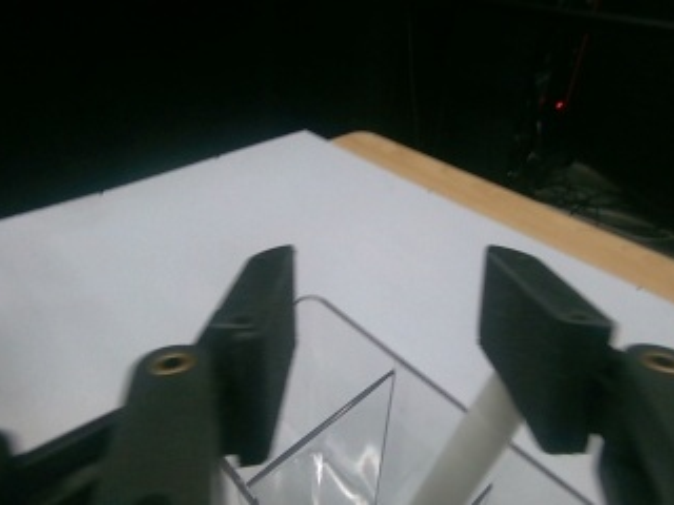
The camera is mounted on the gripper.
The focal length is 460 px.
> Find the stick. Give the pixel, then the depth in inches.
x=468, y=447, 4.0 inches
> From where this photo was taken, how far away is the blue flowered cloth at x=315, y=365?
I can't tell, because I don't see any blue flowered cloth.
